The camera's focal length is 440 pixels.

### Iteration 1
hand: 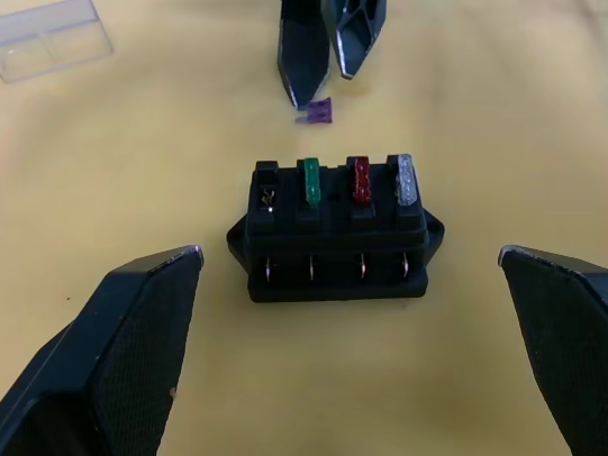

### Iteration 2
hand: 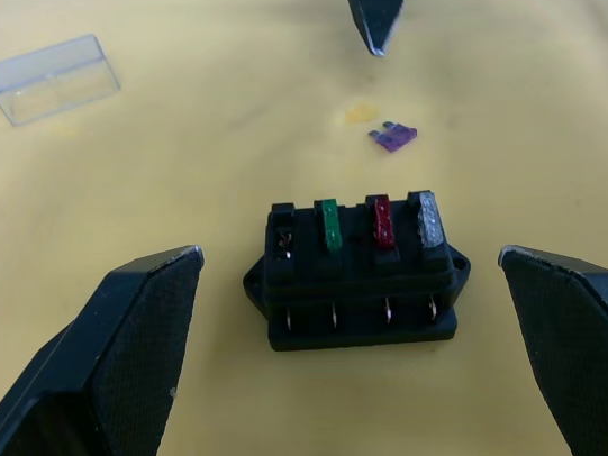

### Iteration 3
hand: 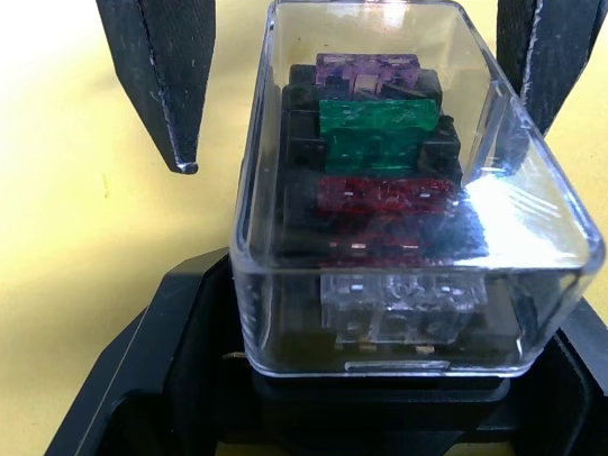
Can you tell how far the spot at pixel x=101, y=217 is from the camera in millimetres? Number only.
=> 112
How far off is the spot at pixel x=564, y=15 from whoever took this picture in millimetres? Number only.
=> 67
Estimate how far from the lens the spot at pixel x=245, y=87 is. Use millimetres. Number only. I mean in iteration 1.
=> 240
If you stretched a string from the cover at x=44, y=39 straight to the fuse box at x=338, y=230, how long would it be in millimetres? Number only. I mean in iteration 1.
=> 221
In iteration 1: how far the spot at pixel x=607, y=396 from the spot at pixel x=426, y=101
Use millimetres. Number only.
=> 183
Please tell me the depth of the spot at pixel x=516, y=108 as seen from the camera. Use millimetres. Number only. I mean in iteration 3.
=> 66
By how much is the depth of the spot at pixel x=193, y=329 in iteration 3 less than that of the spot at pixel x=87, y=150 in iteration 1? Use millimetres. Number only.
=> 151
